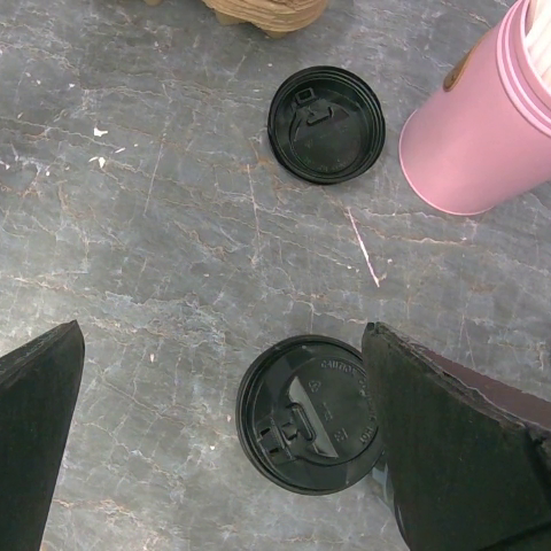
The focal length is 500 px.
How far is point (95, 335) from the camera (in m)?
0.371
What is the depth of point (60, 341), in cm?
12.8
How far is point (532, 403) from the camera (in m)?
0.086
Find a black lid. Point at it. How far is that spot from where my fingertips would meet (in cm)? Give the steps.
Where the fingertips would meet: pixel (221, 333), depth ≈ 15.0 cm
Black lid: pixel (305, 413), depth ≈ 27.7 cm
Ahead = object depth - fingertip depth = 27.7 - 15.0 = 12.7 cm
Right of the fingertips ≈ 4.6 cm
Down from the fingertips ≈ 6.0 cm
Distance = √(ahead² + right² + down²) = √(12.7² + 4.6² + 6.0²) = 14.8 cm
